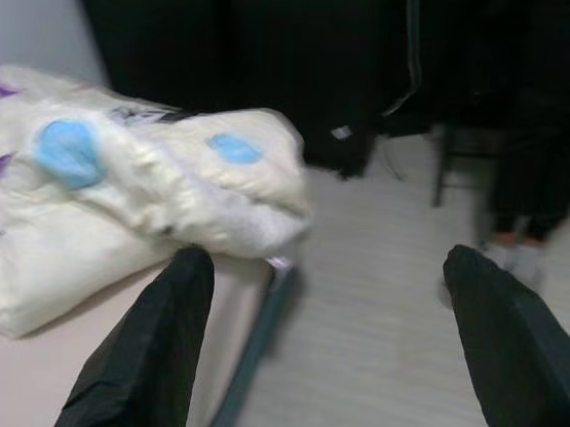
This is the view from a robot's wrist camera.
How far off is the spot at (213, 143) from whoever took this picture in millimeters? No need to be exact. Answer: 732 mm
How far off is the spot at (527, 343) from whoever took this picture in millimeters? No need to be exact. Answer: 68 mm
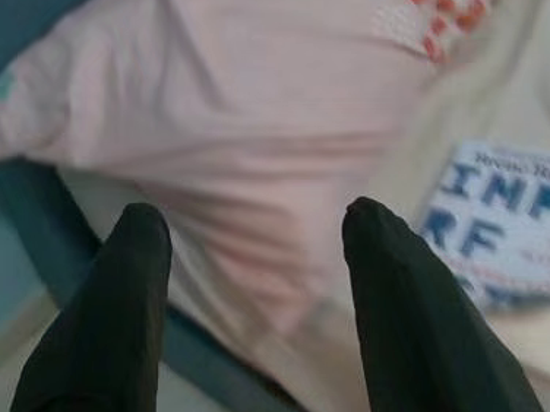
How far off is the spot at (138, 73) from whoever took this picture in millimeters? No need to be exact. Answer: 492 mm
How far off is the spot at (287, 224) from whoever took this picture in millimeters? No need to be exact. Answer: 462 mm
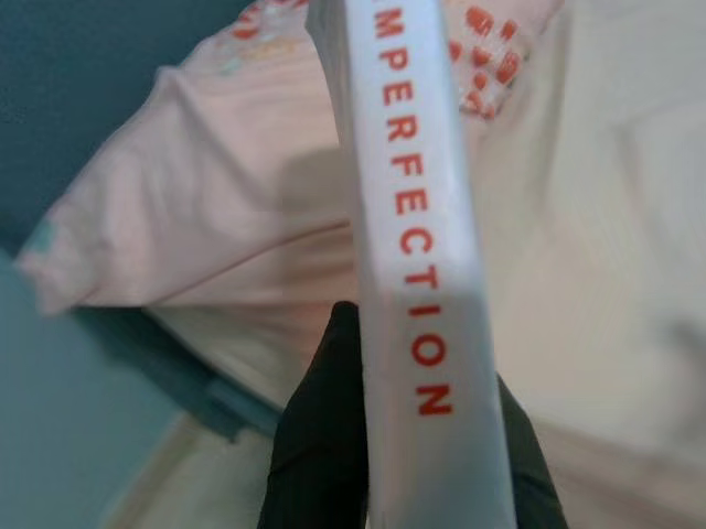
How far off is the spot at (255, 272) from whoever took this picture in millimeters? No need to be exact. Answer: 307 mm
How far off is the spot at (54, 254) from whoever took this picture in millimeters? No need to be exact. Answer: 380 mm
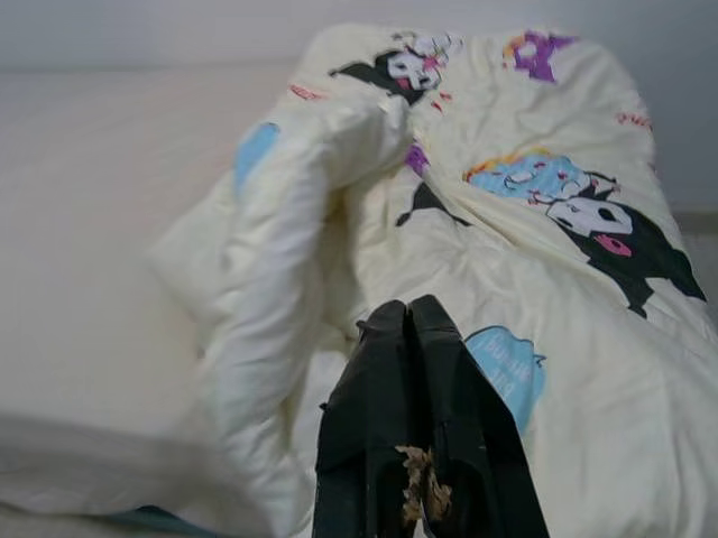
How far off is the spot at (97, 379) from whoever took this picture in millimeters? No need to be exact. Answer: 495 mm
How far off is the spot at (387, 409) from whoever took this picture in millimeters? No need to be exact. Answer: 68 mm
